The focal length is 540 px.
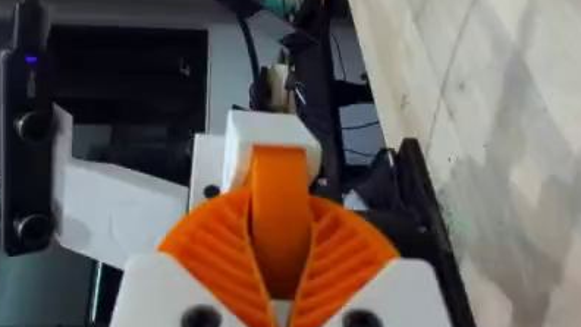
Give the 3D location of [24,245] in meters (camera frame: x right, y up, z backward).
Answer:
(-0.156, -0.048, -0.307)

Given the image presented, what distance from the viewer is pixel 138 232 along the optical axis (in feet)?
1.080

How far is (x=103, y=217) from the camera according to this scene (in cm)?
32.9

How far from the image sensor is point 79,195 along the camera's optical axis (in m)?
0.327

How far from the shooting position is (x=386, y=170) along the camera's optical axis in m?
0.545

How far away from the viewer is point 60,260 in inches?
85.34

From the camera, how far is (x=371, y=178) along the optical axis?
56.4 centimetres

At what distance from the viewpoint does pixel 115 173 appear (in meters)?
0.333

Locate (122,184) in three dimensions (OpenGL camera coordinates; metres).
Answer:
(-0.104, -0.013, -0.328)

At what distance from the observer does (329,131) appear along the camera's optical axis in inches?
30.70

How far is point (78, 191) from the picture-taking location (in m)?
0.327
